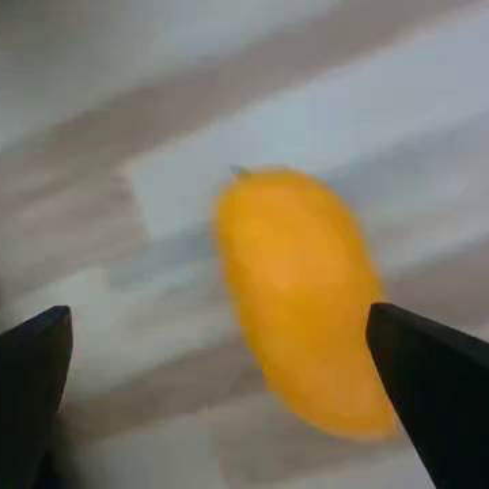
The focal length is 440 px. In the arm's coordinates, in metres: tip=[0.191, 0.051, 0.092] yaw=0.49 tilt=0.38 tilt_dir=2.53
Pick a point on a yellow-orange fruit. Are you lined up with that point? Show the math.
Yellow-orange fruit: at (304, 299)
Spot straight below the gripper: (242, 285)
Offset right in the image ≈ 0.027 m
Offset up in the image ≈ -0.002 m
Image right, in the arm's axes = (cos(yaw), sin(yaw)) = (cos(0.49), sin(0.49)) = (0.882, 0.471)
Image up, in the arm's axes = (-sin(yaw), cos(yaw)) = (-0.471, 0.882)
Move = offset right × image right + offset up × image up = 0.027 × (0.882, 0.471) + (-0.002) × (-0.471, 0.882) = (0.025, 0.011) m
New position = tip + move = (0.191, 0.051) + (0.025, 0.011) = (0.216, 0.062) m
Distance to move = √(0.025² + 0.011²) = 0.027 m
Lined up (within 0.02 m)? 0.027 ≥ 0.02, so no
